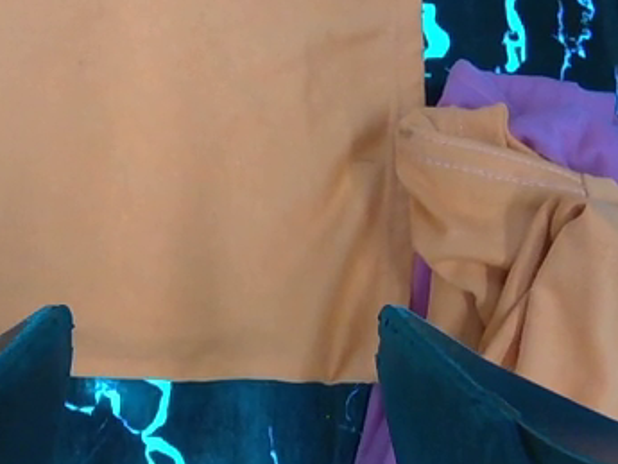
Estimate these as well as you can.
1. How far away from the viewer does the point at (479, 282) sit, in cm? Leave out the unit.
27.6
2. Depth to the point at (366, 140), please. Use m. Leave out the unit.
0.340
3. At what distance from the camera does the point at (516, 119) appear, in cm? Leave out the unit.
29.4
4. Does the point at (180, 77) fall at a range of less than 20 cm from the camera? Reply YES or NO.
NO
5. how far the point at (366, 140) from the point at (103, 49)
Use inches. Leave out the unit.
5.1
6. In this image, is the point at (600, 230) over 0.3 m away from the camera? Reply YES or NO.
NO
